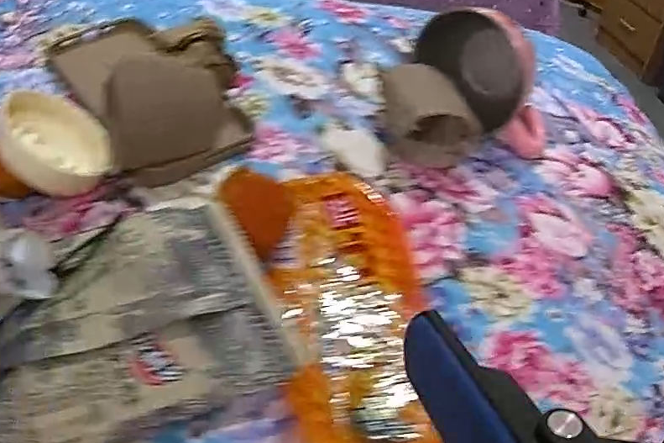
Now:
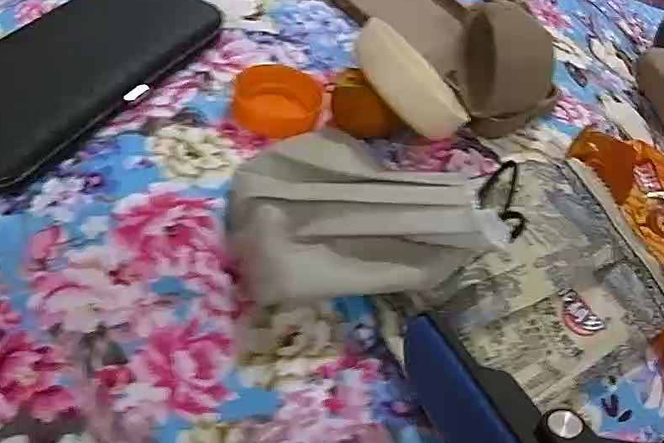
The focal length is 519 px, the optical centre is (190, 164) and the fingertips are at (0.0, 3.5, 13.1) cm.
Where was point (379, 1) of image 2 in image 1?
[81, 62]
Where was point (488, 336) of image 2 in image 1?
[34, 375]
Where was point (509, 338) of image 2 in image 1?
[60, 378]
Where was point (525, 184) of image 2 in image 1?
[145, 232]
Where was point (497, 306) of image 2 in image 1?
[46, 348]
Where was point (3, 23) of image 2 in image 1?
out of view
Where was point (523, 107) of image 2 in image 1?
[185, 153]
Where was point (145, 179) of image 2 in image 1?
out of view
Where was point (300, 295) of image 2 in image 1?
out of view
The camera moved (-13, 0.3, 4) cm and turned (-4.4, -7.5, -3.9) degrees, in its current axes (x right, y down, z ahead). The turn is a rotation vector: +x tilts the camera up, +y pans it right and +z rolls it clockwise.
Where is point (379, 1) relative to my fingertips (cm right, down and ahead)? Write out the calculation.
In image 1: (81, 62)
Lens distortion: too large to triangulate
Depth by eye: about 29.5 cm
Right of the camera: about 11.7 cm
Down from the camera: about -10.1 cm
From the fingertips = (right, down, depth) - fingertips = (11.7, -10.1, 29.5) - (0.0, 3.5, 13.1) = (11.7, -13.6, 16.4) cm
Would the fingertips close on that exact spot? no
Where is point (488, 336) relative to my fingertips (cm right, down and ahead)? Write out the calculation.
In image 1: (34, 375)
Lens distortion: too large to triangulate
Depth by eye: about 13.8 cm
Right of the camera: about 9.5 cm
Down from the camera: about 5.5 cm
From the fingertips = (right, down, depth) - fingertips = (9.5, 5.5, 13.8) - (0.0, 3.5, 13.1) = (9.5, 2.0, 0.7) cm
Would the fingertips close on that exact spot? no
